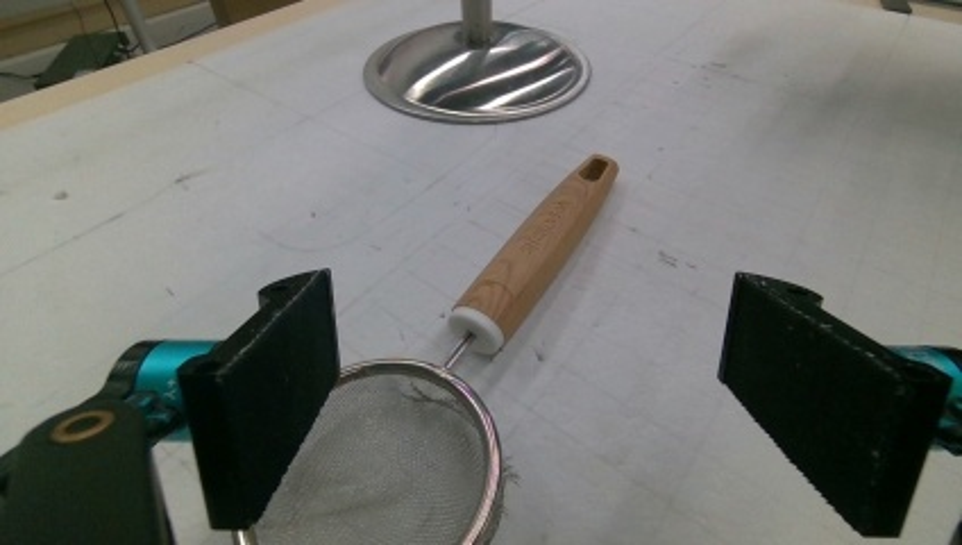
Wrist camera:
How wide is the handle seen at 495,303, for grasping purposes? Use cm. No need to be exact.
About 2 centimeters.
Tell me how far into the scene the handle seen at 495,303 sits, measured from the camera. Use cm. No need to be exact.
About 16 centimeters.
